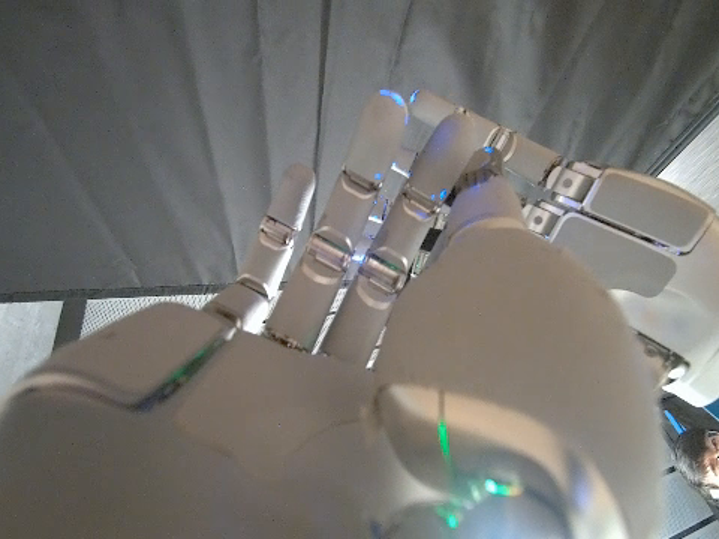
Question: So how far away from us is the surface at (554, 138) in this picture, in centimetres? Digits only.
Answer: 65.2

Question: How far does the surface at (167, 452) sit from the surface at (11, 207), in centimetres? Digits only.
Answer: 72.4

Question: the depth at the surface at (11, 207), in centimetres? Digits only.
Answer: 53.2

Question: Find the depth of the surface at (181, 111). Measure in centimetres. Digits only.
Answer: 48.0

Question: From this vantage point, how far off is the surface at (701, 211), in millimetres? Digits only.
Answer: 142

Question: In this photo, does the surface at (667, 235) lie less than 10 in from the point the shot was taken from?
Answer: yep

